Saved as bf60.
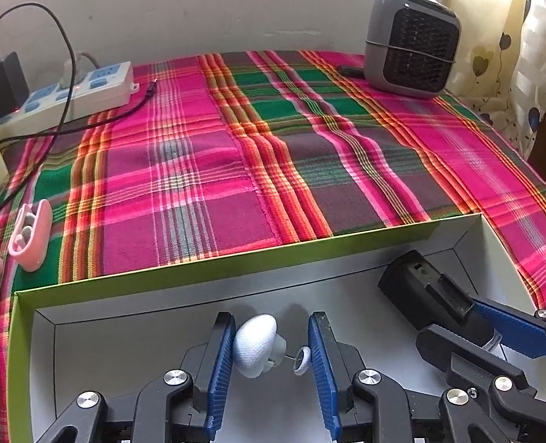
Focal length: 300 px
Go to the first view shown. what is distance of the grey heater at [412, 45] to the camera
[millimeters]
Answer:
263 mm
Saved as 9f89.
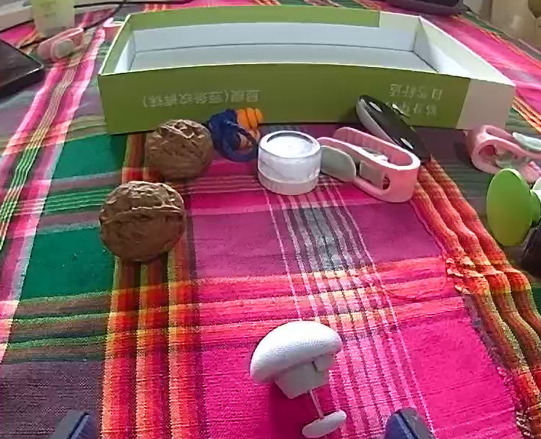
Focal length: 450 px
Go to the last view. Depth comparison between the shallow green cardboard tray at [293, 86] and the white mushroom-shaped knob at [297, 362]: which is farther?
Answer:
The shallow green cardboard tray
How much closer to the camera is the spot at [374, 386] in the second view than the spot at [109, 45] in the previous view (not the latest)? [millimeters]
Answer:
219 mm
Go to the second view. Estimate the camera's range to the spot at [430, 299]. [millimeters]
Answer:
153 mm
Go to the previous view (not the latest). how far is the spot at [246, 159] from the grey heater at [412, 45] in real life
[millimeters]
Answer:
244 mm
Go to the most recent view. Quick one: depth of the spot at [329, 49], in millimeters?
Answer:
352 mm
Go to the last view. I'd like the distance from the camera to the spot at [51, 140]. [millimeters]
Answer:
233 mm
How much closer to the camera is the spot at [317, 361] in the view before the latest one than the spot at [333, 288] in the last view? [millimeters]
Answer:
63 mm
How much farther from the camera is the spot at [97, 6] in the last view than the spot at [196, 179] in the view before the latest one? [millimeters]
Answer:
299 mm
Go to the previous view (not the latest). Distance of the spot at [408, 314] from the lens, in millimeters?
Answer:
128 mm
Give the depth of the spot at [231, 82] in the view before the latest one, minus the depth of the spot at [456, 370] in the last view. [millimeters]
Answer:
164 mm
